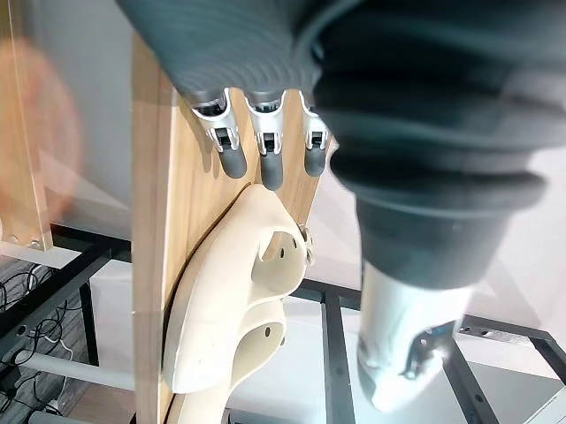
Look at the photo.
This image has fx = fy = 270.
Prompt: How much distance lies between pixel (266, 339) and the cream slippers at (230, 299), point to point, in millimetres?
Response: Roughly 165 mm.

Prompt: How far from pixel (370, 310) is pixel (443, 245), in millimetres?
Response: approx 25 mm

Prompt: Quick one: depth of pixel (137, 139), in millimetres?
Response: Somewhere near 84 mm.

Prompt: Which is the more faraway one, pixel (9, 215) or pixel (144, 346)?
Response: Pixel (9, 215) is deeper.

